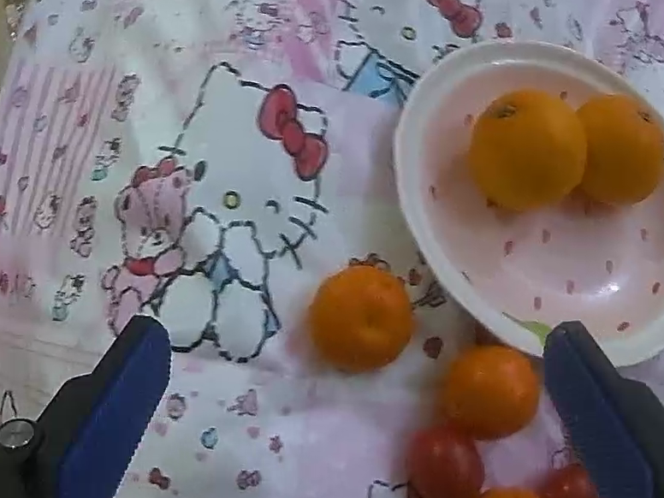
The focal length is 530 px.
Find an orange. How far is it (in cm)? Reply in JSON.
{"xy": [524, 157], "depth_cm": 23.9}
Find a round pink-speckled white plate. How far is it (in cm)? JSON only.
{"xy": [625, 269], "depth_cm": 27.1}
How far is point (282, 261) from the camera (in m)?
0.229
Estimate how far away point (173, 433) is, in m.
0.183
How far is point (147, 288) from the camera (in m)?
0.209
